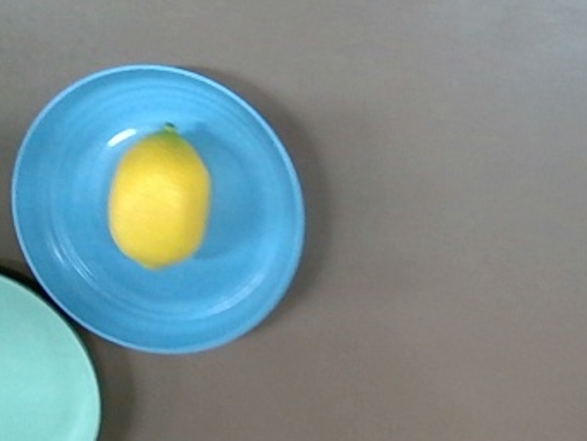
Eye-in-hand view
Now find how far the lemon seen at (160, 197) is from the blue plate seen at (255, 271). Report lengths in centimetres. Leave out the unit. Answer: 8.8
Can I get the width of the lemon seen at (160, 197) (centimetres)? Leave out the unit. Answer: 6.1
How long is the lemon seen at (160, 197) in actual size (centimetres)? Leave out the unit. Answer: 8.7
